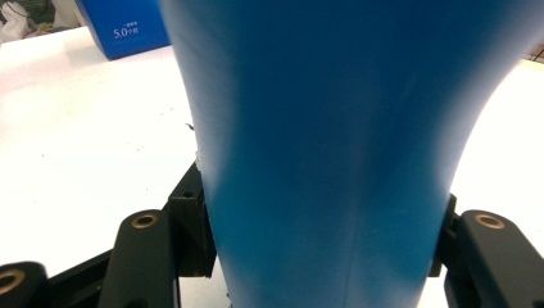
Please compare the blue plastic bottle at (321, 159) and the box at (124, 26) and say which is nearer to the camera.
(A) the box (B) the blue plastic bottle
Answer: B
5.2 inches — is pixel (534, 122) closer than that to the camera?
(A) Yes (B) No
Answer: B
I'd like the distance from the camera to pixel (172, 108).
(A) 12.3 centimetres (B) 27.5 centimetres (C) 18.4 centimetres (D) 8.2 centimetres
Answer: B
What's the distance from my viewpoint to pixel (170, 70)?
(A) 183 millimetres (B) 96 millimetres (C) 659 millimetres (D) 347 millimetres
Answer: D
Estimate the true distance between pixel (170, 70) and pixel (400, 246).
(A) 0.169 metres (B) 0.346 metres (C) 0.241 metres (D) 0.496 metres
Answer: B
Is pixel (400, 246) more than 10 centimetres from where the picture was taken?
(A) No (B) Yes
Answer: A
